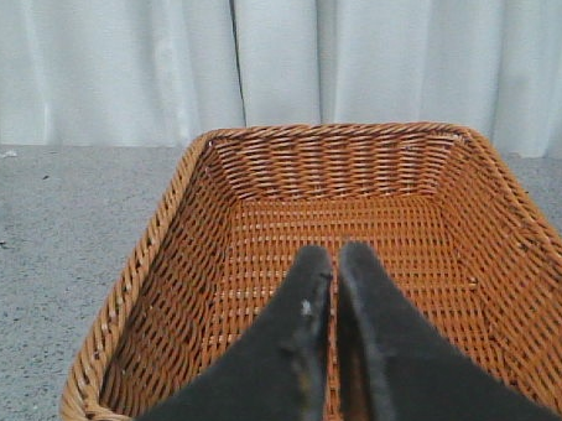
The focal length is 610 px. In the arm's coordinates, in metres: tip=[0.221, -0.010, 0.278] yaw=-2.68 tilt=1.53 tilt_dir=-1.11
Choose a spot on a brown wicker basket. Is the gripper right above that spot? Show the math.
Brown wicker basket: at (425, 192)
Going straight down, the gripper lands: below the picture
Offset right in the picture ≈ 0.094 m
Offset up in the picture ≈ 0.370 m
Picture right, in the arm's axes = (cos(yaw), sin(yaw)) = (cos(-2.68), sin(-2.68)) = (-0.895, -0.445)
Picture up, in the arm's axes = (-sin(yaw), cos(yaw)) = (0.445, -0.895)
Move = offset right * picture right + offset up * picture up = 0.094 * (-0.895, -0.445) + 0.370 * (0.445, -0.895) = (0.081, -0.373) m
Target = tip + move = (0.221, -0.010) + (0.081, -0.373) = (0.302, -0.383) m
Distance to move = sqrt(0.081^2 + (-0.373)^2) = 0.382 m
Lined up (within 0.02 m)? 0.382 >= 0.02, so no
